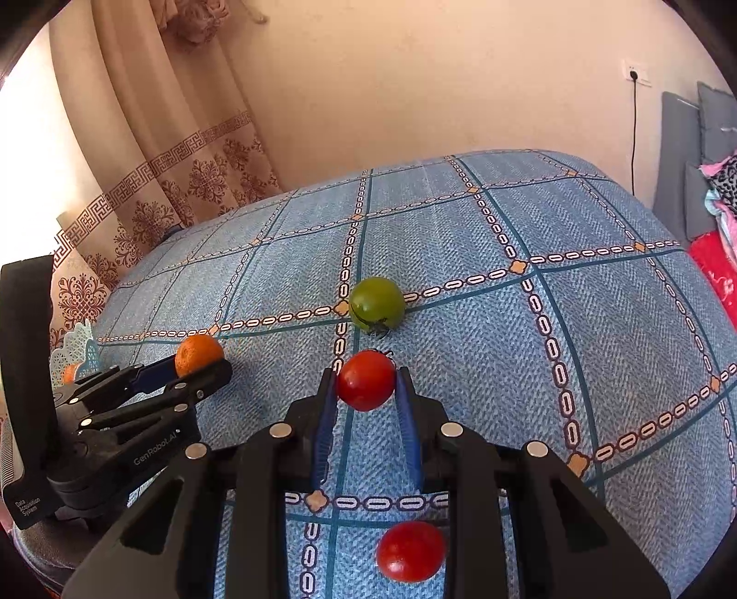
**Question:** Which object has the greater depth, the red tomato at <367, 375> or the woven blue cloth at <561, 321>? Use a full sentence.
**Answer:** From the camera's viewpoint, the farther of the red tomato at <367, 375> and the woven blue cloth at <561, 321> is the woven blue cloth.

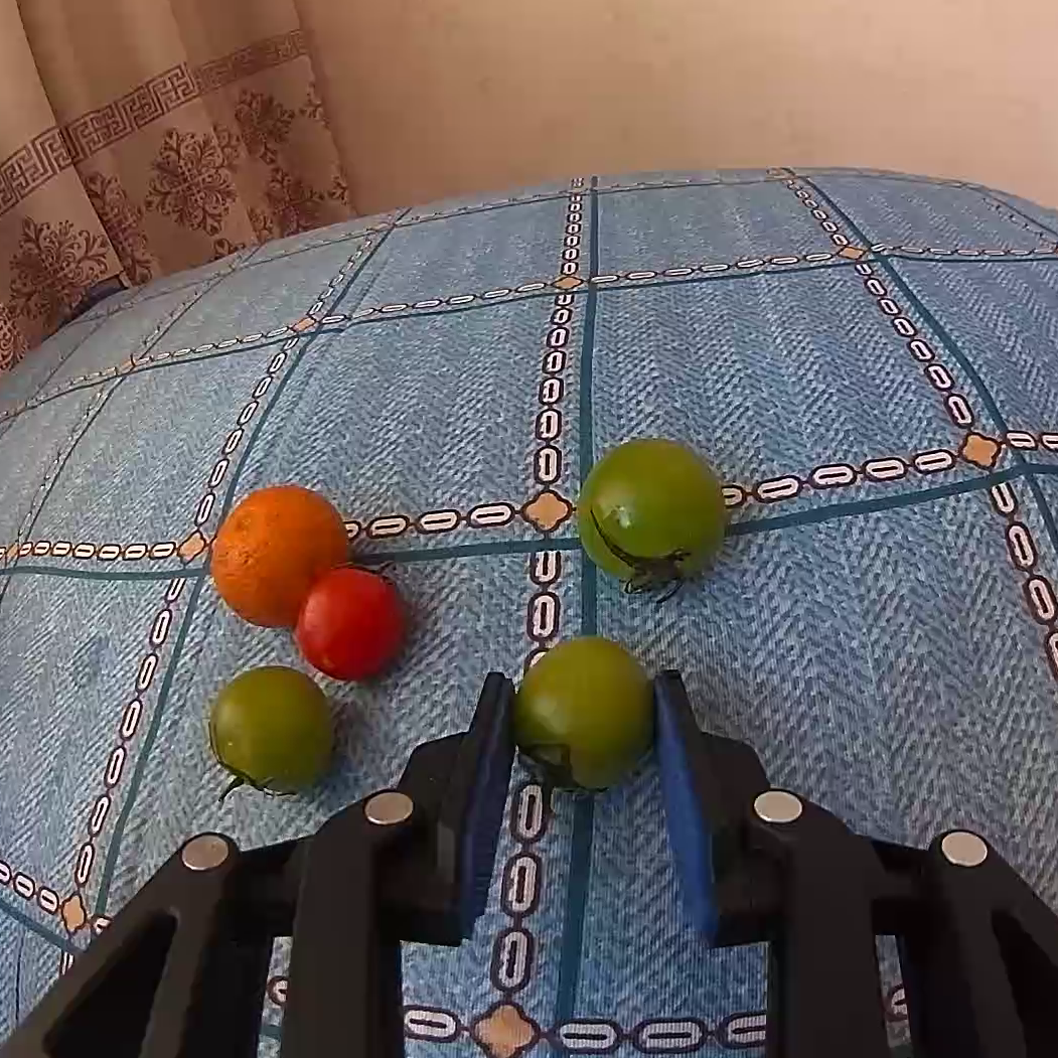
**Question:** Which object has the greater depth, the red tomato at <350, 620> or the green tomato at <586, 706>? Use a full sentence.
**Answer:** From the camera's viewpoint, the farther of the red tomato at <350, 620> and the green tomato at <586, 706> is the red tomato.

